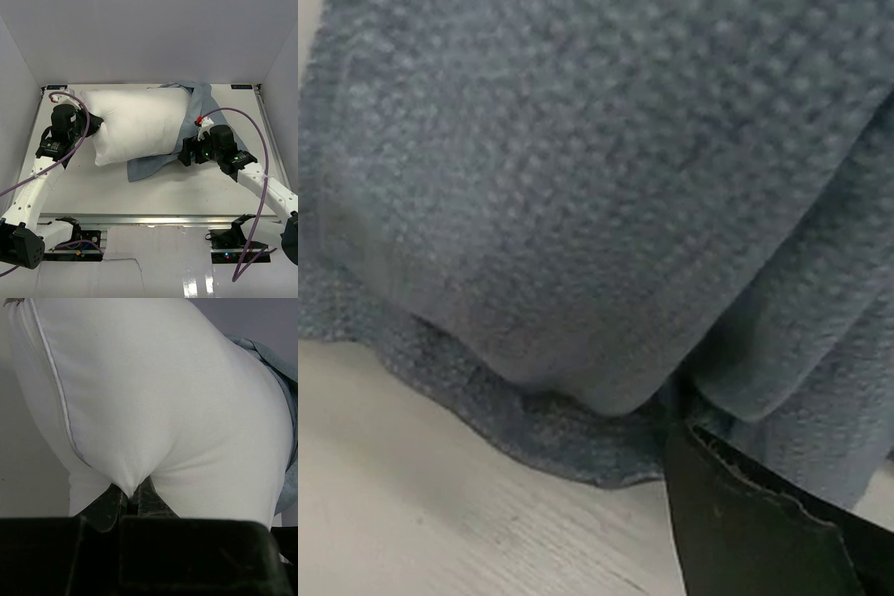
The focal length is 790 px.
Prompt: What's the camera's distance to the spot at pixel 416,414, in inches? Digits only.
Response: 10.6

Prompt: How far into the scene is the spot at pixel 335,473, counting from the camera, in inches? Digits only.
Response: 10.7

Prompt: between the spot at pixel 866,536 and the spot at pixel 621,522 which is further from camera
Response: spot at pixel 621,522

